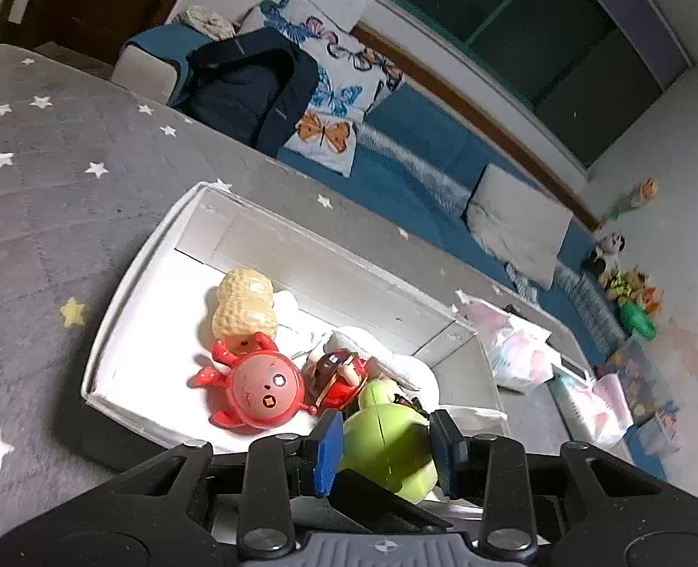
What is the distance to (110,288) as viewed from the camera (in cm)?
26.6

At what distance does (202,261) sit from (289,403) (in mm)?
153

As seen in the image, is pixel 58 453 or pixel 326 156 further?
pixel 326 156

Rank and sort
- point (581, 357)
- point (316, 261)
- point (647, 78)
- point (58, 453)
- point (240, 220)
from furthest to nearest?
point (647, 78)
point (581, 357)
point (316, 261)
point (240, 220)
point (58, 453)

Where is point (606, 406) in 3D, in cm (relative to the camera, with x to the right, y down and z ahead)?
(37.7, 17.6, 51.1)

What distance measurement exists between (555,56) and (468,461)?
3.035 meters

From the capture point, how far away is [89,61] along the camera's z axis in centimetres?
168.0

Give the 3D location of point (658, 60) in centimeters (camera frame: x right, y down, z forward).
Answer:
(223.9, -175.8, 214.5)

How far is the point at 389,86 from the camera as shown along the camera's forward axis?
158.6 cm

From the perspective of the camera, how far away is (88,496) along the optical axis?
0.205 ft

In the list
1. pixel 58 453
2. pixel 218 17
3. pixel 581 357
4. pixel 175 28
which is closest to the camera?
pixel 58 453

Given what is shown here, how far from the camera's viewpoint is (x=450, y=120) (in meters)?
1.830

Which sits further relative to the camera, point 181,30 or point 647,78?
point 647,78

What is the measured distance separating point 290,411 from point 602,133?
10.871 feet

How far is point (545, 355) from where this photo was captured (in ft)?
1.576

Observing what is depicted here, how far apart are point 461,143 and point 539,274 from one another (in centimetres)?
78.3

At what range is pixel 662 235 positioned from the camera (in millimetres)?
2038

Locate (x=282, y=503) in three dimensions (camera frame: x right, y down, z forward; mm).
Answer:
(-14, 41, 71)

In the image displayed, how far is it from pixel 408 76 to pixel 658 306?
191.3 centimetres

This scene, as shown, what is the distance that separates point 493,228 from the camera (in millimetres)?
1953

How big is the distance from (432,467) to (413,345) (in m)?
0.242

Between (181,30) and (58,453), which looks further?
(181,30)

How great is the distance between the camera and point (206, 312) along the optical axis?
0.988 ft
